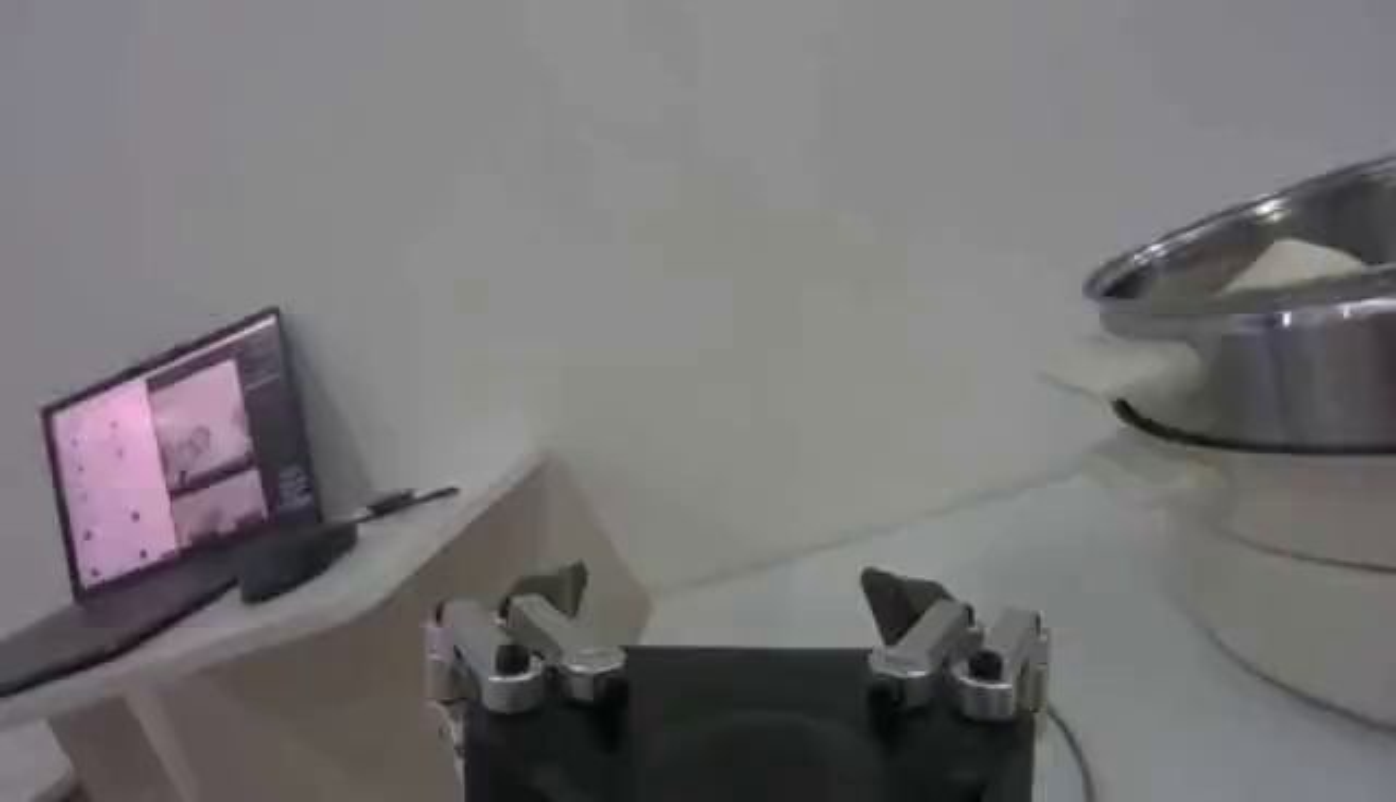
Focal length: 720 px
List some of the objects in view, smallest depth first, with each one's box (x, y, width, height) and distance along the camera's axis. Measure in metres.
1. silver metal steamer pot: [1084, 157, 312, 296]; 0.281 m
2. white electric cooker: [1045, 157, 351, 571]; 0.302 m
3. white food piece: [1222, 240, 143, 54]; 0.416 m
4. black pen: [353, 486, 105, 37]; 0.707 m
5. black laptop: [0, 309, 321, 386]; 0.828 m

